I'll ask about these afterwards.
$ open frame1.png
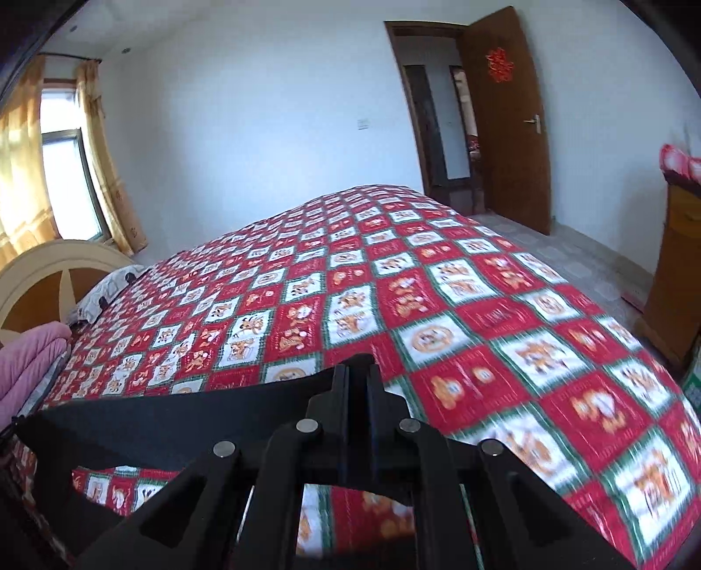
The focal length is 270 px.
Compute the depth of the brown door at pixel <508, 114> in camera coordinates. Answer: ~1.59 metres
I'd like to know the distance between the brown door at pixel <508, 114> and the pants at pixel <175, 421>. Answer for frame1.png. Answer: ~2.66 metres
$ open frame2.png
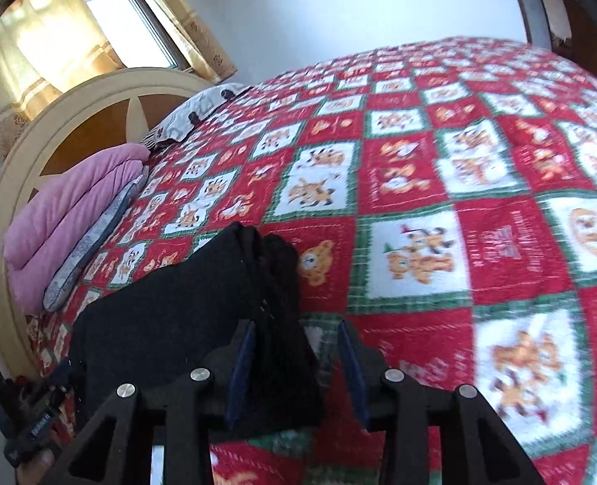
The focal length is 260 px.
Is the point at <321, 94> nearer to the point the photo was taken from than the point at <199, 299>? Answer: no
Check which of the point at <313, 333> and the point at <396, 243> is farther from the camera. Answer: the point at <396, 243>
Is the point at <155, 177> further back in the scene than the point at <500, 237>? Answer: yes
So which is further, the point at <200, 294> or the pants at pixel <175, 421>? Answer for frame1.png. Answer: the point at <200, 294>
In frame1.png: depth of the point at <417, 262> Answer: ~0.52 metres
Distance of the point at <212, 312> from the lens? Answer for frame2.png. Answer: ~0.14 metres
